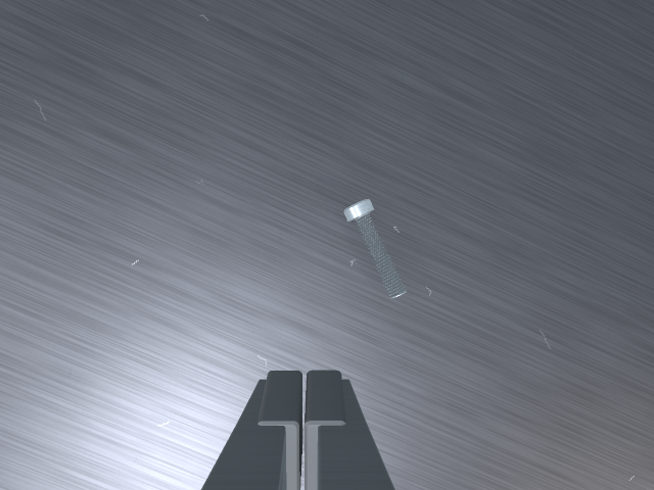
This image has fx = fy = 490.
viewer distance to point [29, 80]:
202 millimetres
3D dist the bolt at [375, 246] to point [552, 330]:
93 millimetres
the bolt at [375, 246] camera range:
206 millimetres
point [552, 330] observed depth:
223 millimetres
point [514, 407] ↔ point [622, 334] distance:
63 millimetres
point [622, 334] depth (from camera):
227 millimetres
